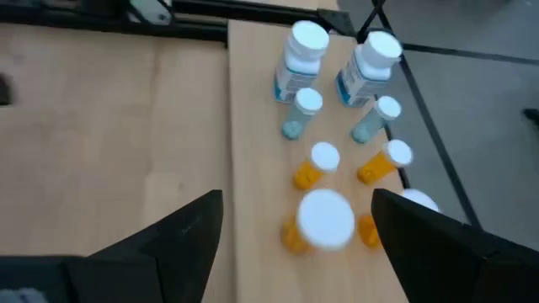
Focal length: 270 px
Based on the image, is the medicine bottle located at 307,41 less than 20 millimeters across? Write 1 for yes and 0 for no. Answer: 0
Answer up or down. In the frame, which way is the medicine bottle located at 307,41 from the white cap located at 326,221? Answer: Up
